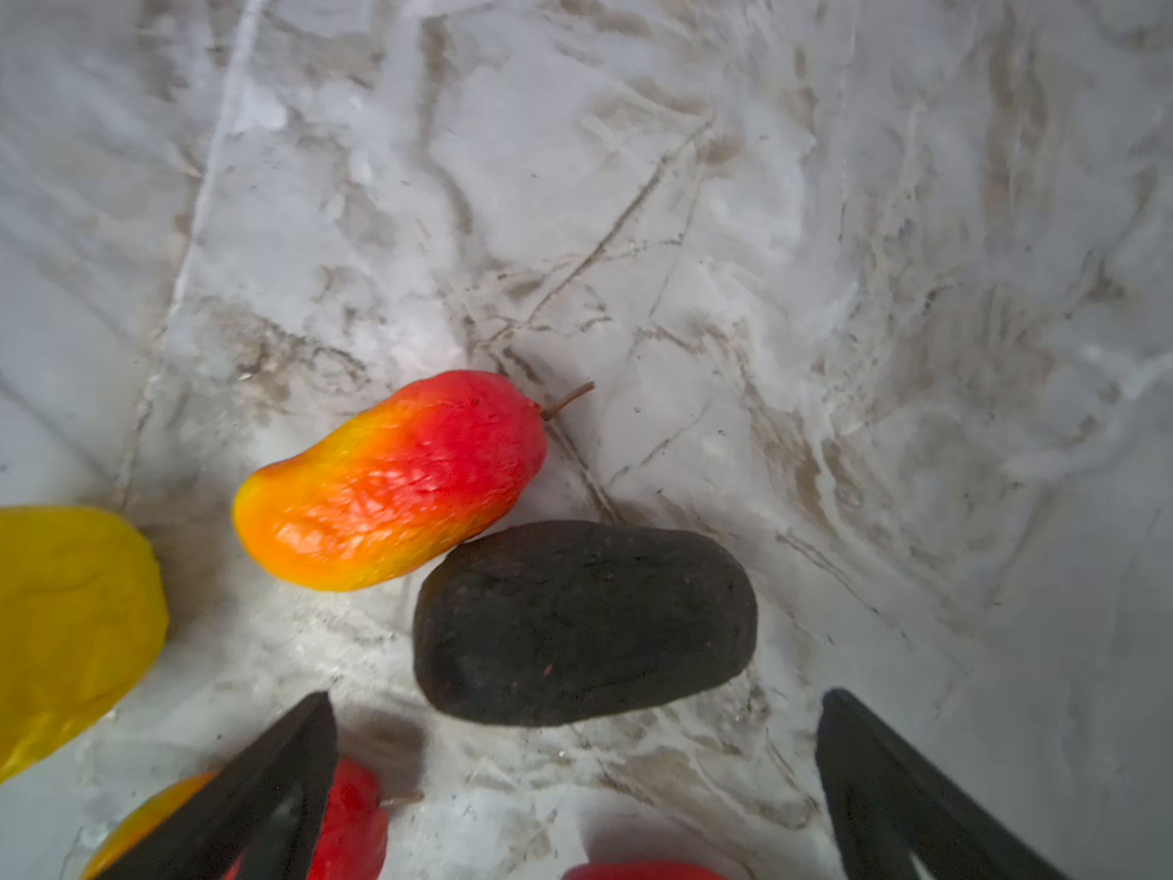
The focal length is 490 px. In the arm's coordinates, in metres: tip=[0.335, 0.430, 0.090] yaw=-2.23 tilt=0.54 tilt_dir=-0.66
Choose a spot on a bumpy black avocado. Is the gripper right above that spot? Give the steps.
Bumpy black avocado: pixel (572, 621)
Spot straight below the gripper: (573, 660)
Offset right in the image ~ -0.001 m
Offset up in the image ~ 0.009 m
Image right, in the arm's axes = (cos(yaw), sin(yaw)) = (cos(-2.23), sin(-2.23)) = (-0.612, -0.790)
Image up, in the arm's axes = (-sin(yaw), cos(yaw)) = (0.790, -0.612)
Move = offset right * image right + offset up * image up = -0.001 * (-0.612, -0.790) + 0.009 * (0.790, -0.612) = (0.008, -0.005) m
New position = tip + move = (0.335, 0.430) + (0.008, -0.005) = (0.343, 0.425) m
Length of the move = sqrt(0.008**2 + (-0.005)**2) = 0.009 m
Lined up (within 0.02 m)? 0.009 < 0.02, so yes
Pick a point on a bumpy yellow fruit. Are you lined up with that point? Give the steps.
Bumpy yellow fruit: pixel (25, 594)
Spot straight below the gripper: (573, 660)
Offset right in the image ~ -0.125 m
Offset up in the image ~ 0.019 m
Image right, in the arm's axes = (cos(yaw), sin(yaw)) = (cos(-2.23), sin(-2.23)) = (-0.612, -0.790)
Image up, in the arm's axes = (-sin(yaw), cos(yaw)) = (0.790, -0.612)
Move = offset right * image right + offset up * image up = -0.125 * (-0.612, -0.790) + 0.019 * (0.790, -0.612) = (0.092, 0.087) m
New position = tip + move = (0.335, 0.430) + (0.092, 0.087) = (0.427, 0.517) m
Length of the move = sqrt(0.092**2 + 0.087**2) = 0.127 m
Lined up (within 0.02 m)? 0.127 >= 0.02, so no
